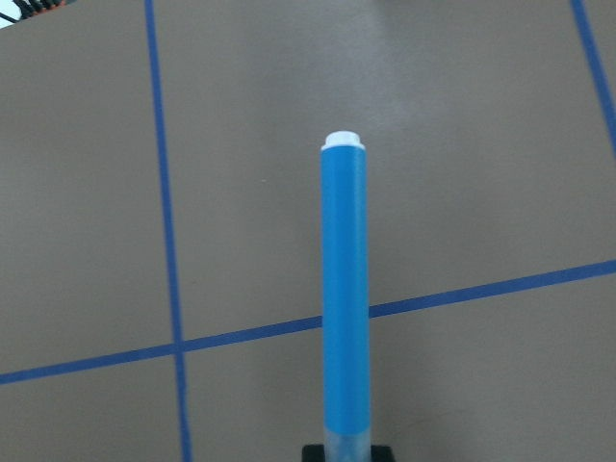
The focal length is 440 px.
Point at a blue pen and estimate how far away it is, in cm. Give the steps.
Location: (343, 153)
Edge pixels: (324, 297), (367, 296)
Size in the image = sqrt((367 - 324)**2 + (297 - 296)**2) = 43 px
Actual size ~ 1.4 cm
Distance = focal length * actual size / size in the image = 440 * 1.4 / 43 = 14.3 cm
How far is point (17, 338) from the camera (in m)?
0.45
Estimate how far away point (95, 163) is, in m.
0.47
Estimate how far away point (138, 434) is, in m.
0.41
